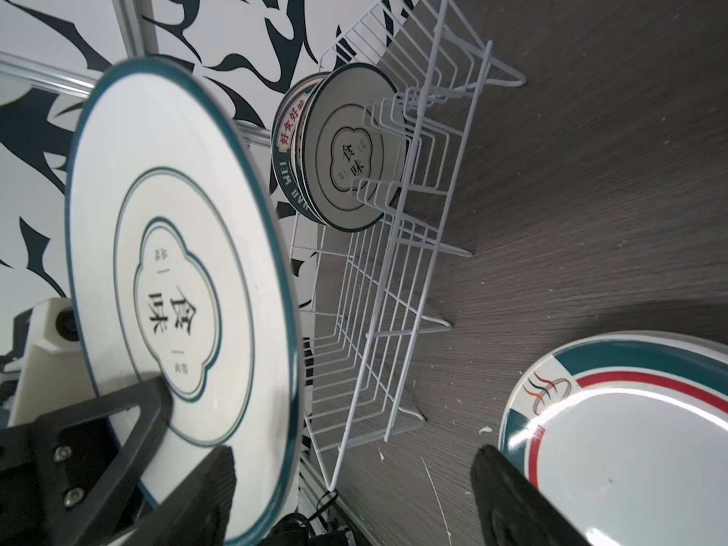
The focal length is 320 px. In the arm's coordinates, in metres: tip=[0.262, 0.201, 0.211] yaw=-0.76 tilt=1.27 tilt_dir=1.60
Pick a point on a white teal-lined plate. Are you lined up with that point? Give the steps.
White teal-lined plate: pixel (674, 444)
Going straight down, the gripper lands at: (668, 430)
Offset right in the image: about 0.001 m
Offset up in the image: about -0.006 m
Image right, in the arm's axes = (cos(yaw), sin(yaw)) = (cos(-0.76), sin(-0.76)) = (0.725, -0.689)
Image up, in the arm's axes = (-sin(yaw), cos(yaw)) = (0.689, 0.725)
Move = offset right * image right + offset up * image up = 0.001 * (0.725, -0.689) + (-0.006) * (0.689, 0.725) = (-0.003, -0.005) m
Goal = tip + move = (0.262, 0.201) + (-0.003, -0.005) = (0.259, 0.196) m
Length of the move = sqrt((-0.003)^2 + (-0.005)^2) = 0.006 m
Lined up (within 0.02 m)? 0.006 < 0.02, so yes
